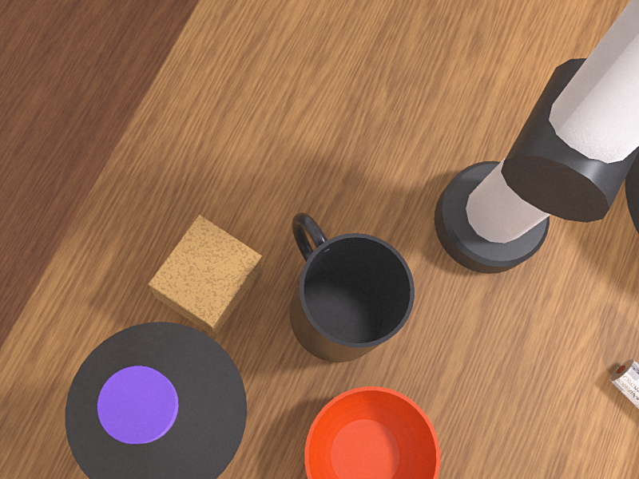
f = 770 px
**Question:** How far is the box at (206, 275) from where the picture was taken (cm)? Answer in a sentence.
**Answer:** That's 57.2 centimeters.

**Question:** How far is the mug at (347, 293) from where the picture was taken (cm)? Answer in a sentence.
**Answer:** That's 63.5 centimeters.

**Question:** How far is the bottle at (156, 408) from where the picture was taken (cm)? Answer in a sentence.
**Answer:** That's 30.2 centimeters.

